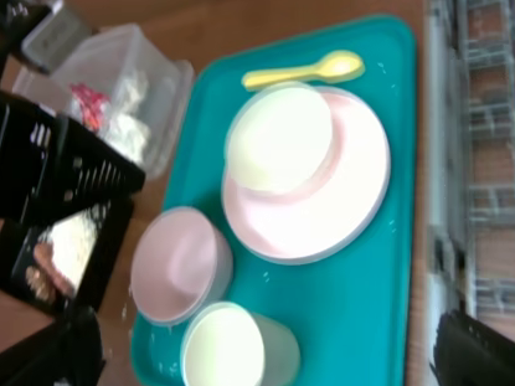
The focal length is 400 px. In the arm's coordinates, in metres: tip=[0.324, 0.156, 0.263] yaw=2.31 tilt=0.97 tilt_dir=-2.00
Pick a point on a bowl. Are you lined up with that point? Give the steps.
Bowl: pixel (180, 274)
Spot straight below the gripper: (440, 356)
Error right in the picture ≈ -0.263 m
Error up in the picture ≈ 0.087 m
Picture right, in the arm's axes = (cos(yaw), sin(yaw)) = (cos(2.31), sin(2.31)) = (-0.674, 0.739)
Picture up, in the arm's axes = (-sin(yaw), cos(yaw)) = (-0.739, -0.674)
Move = error right × picture right + error up × picture up = -0.263 × (-0.674, 0.739) + 0.087 × (-0.739, -0.674) = (0.113, -0.253) m
Target = tip + move = (0.324, 0.156) + (0.113, -0.253) = (0.437, -0.097) m
Length of the move = √(0.113² + (-0.253)²) = 0.277 m
Lined up (within 0.02 m)? 0.277 ≥ 0.02, so no
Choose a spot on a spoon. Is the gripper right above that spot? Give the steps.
Spoon: pixel (338, 67)
Spot straight below the gripper: (440, 356)
Error right in the picture ≈ -0.059 m
Error up in the picture ≈ 0.297 m
Picture right, in the arm's axes = (cos(yaw), sin(yaw)) = (cos(2.31), sin(2.31)) = (-0.674, 0.739)
Picture up, in the arm's axes = (-sin(yaw), cos(yaw)) = (-0.739, -0.674)
Move = error right × picture right + error up × picture up = -0.059 × (-0.674, 0.739) + 0.297 × (-0.739, -0.674) = (-0.180, -0.244) m
Target = tip + move = (0.324, 0.156) + (-0.180, -0.244) = (0.144, -0.088) m
Length of the move = √((-0.180)² + (-0.244)²) = 0.303 m
Lined up (within 0.02 m)? 0.303 ≥ 0.02, so no
